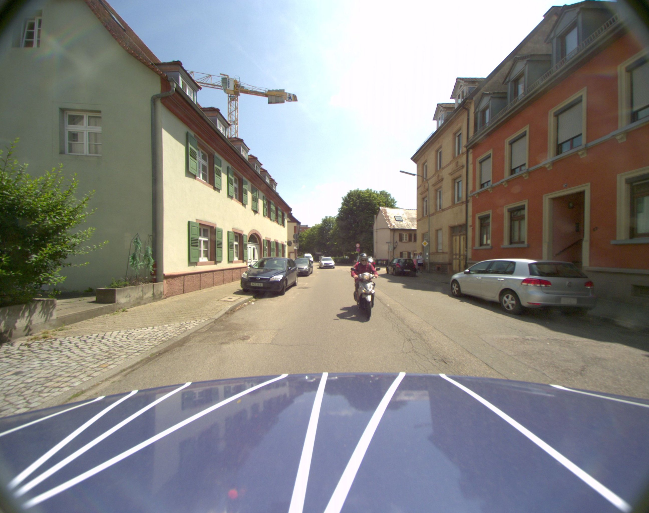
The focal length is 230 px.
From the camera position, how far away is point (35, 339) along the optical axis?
4.15 meters

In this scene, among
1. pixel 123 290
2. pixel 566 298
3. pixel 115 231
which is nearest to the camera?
pixel 566 298

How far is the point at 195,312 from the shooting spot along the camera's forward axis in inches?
254

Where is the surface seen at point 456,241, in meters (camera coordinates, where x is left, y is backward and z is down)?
(-9.35, -16.29, -1.23)

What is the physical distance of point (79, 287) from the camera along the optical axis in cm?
715

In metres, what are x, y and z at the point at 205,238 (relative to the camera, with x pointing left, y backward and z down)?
(5.47, -10.39, -0.95)

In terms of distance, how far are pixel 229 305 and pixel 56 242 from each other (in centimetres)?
404

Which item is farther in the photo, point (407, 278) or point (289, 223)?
point (289, 223)

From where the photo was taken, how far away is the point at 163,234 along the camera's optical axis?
745 centimetres

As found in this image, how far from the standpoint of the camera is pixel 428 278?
16.6 meters

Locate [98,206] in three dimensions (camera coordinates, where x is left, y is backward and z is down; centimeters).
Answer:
(709, -711, -163)

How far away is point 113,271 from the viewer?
7258 millimetres

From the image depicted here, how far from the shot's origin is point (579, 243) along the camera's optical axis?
29.7ft

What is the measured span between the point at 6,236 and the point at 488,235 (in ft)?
56.2

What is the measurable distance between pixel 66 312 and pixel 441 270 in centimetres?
1978

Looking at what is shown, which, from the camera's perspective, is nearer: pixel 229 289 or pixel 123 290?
pixel 123 290

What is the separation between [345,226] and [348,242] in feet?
11.3

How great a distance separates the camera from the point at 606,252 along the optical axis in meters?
7.23

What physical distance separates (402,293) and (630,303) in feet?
21.1

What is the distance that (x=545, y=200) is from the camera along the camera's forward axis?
9.23 metres

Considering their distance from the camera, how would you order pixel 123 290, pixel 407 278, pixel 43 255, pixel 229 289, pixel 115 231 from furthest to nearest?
pixel 407 278, pixel 229 289, pixel 115 231, pixel 123 290, pixel 43 255

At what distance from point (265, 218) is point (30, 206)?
1427cm

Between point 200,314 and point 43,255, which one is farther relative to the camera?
point 200,314
